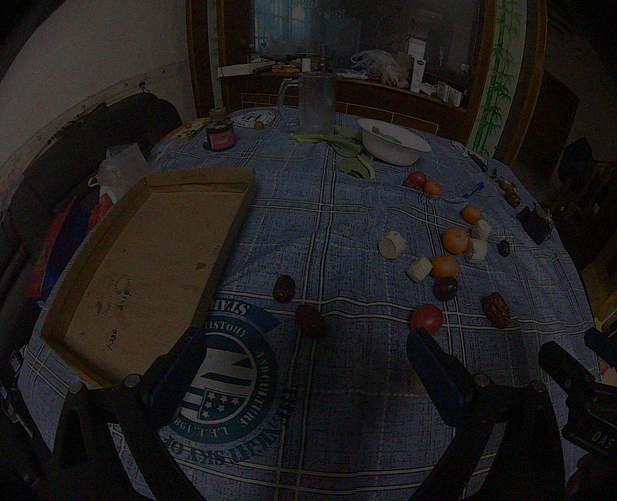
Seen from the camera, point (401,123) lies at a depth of 81.7 centimetres.
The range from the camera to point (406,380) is 17.0 centimetres.
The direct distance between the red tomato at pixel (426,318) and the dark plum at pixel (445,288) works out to 4.9 centimetres.
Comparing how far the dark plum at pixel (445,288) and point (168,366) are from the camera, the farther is the dark plum at pixel (445,288).
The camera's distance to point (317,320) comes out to 19.0 centimetres.
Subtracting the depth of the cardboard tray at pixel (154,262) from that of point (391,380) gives -6.7 centimetres.
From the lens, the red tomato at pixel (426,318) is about 18.4 centimetres away.
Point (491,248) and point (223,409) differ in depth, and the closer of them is point (223,409).
